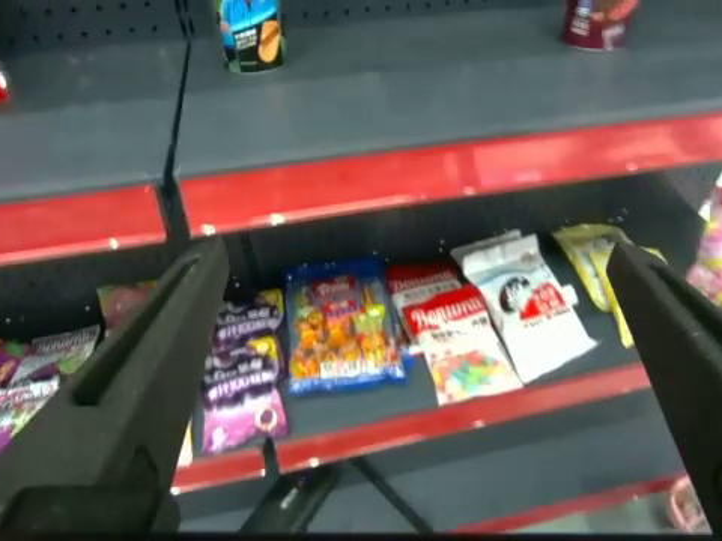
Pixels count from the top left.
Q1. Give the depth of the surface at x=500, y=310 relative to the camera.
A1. 27.7 inches from the camera.

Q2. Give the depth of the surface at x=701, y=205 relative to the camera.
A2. 35.0 inches from the camera.

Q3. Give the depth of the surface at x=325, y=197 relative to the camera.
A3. 14.4 inches from the camera.

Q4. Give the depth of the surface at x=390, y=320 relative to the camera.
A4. 28.6 inches from the camera.

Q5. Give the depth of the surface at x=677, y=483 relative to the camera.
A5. 35.6 inches from the camera.

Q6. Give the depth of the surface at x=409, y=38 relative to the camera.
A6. 20.9 inches from the camera.

